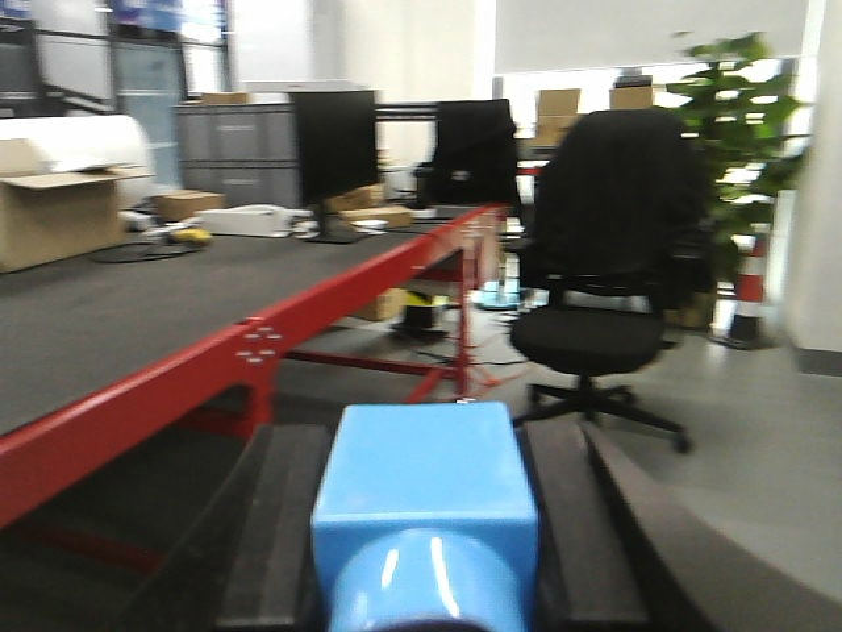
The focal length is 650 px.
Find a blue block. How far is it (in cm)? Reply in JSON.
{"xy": [425, 514], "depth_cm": 8.2}
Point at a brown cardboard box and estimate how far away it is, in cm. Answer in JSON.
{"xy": [57, 216], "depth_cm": 159.6}
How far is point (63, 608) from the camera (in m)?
1.891
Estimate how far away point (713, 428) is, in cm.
283.5
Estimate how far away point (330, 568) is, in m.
0.083
